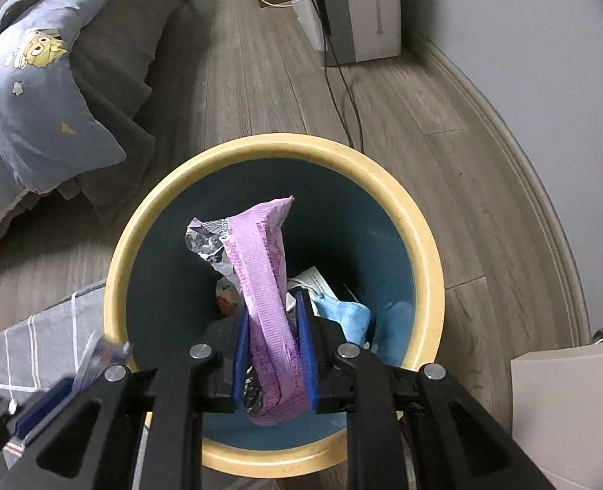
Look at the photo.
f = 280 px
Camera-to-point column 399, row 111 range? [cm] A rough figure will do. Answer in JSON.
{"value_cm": 53}
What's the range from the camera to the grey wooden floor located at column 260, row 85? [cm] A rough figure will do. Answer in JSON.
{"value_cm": 64}
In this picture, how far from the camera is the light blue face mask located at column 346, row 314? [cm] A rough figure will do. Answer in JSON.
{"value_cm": 30}
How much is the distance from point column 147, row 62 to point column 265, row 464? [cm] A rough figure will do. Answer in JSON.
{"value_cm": 102}
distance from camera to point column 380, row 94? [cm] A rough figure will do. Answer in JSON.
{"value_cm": 56}
